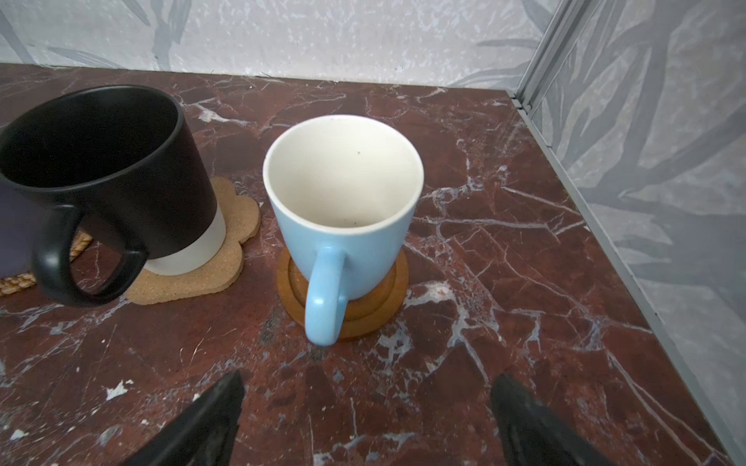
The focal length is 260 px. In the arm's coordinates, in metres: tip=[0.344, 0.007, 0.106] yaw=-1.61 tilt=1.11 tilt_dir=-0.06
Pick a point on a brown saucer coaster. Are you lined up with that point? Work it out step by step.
Brown saucer coaster: pixel (371, 309)
Where the gripper would land, going straight down: (352, 413)
Error right in the picture ≈ 0.013 m
Error up in the picture ≈ 0.062 m
Picture right, in the arm's axes = (cos(yaw), sin(yaw)) = (cos(-1.61), sin(-1.61)) = (-0.039, -0.999)
Picture up, in the arm's axes = (-sin(yaw), cos(yaw)) = (0.999, -0.039)
Move = error right × picture right + error up × picture up = 0.013 × (-0.039, -0.999) + 0.062 × (0.999, -0.039) = (0.061, -0.015) m
New position = tip + move = (0.344, 0.007) + (0.061, -0.015) = (0.405, -0.008) m
Distance to move = √(0.061² + (-0.015)²) = 0.063 m
Lined up (within 0.02 m)? 0.063 ≥ 0.02, so no
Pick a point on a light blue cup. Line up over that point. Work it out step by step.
Light blue cup: pixel (343, 173)
Where the gripper would land, going straight down: (352, 413)
Error right in the picture ≈ -0.011 m
Error up in the picture ≈ 0.126 m
Picture right, in the arm's axes = (cos(yaw), sin(yaw)) = (cos(-1.61), sin(-1.61)) = (-0.039, -0.999)
Picture up, in the arm's axes = (-sin(yaw), cos(yaw)) = (0.999, -0.039)
Move = error right × picture right + error up × picture up = -0.011 × (-0.039, -0.999) + 0.126 × (0.999, -0.039) = (0.126, 0.006) m
New position = tip + move = (0.344, 0.007) + (0.126, 0.006) = (0.470, 0.013) m
Distance to move = √(0.126² + 0.006²) = 0.126 m
Already lined up (within 0.02 m)? 0.126 ≥ 0.02, so no
